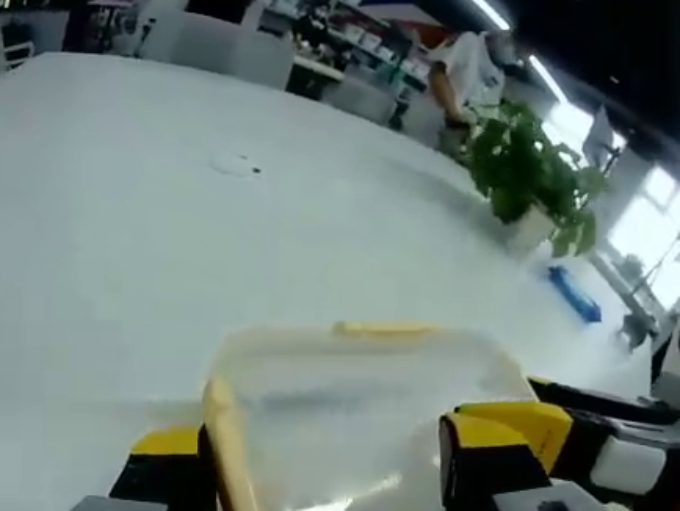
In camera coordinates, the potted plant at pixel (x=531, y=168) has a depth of 57 centimetres.
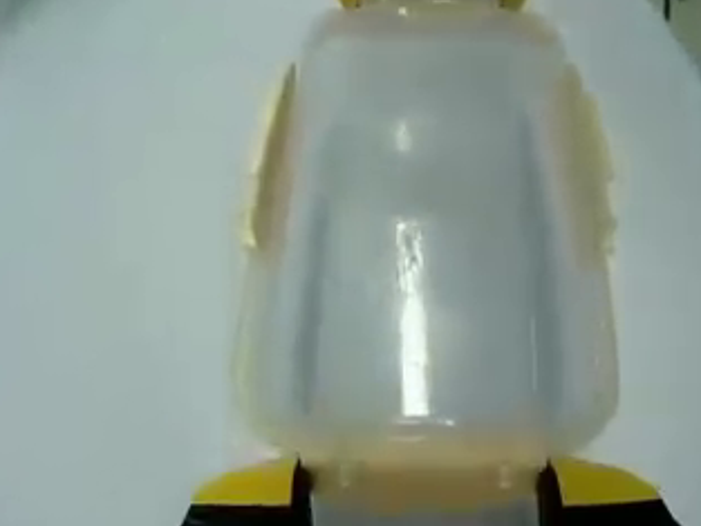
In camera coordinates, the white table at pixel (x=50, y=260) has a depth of 24 centimetres.
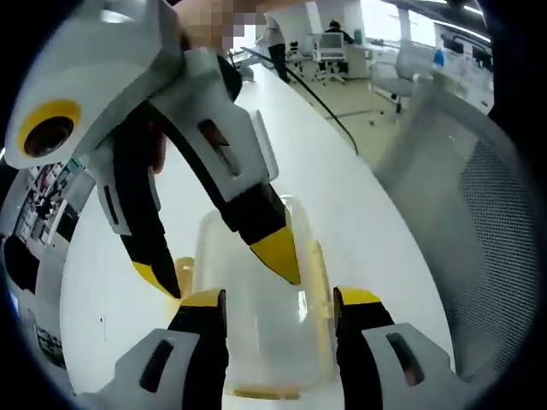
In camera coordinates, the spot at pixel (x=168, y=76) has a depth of 4 centimetres.
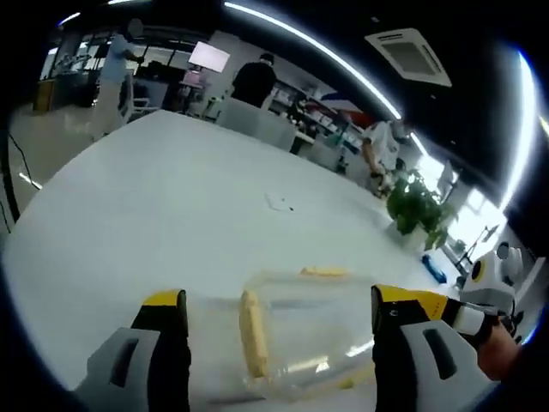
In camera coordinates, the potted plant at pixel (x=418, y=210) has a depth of 55 centimetres.
